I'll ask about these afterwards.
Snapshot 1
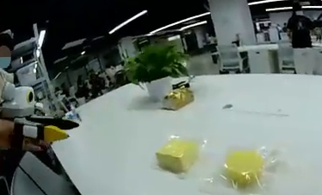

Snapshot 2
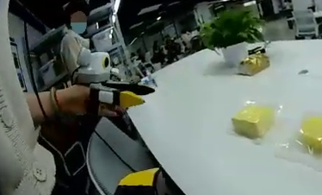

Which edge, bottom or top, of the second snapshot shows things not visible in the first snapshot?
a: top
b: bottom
b: bottom
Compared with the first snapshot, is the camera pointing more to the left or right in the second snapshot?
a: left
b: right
a: left
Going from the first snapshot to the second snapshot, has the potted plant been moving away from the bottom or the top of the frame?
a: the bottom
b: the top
a: the bottom
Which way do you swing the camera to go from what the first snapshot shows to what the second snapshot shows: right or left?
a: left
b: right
a: left
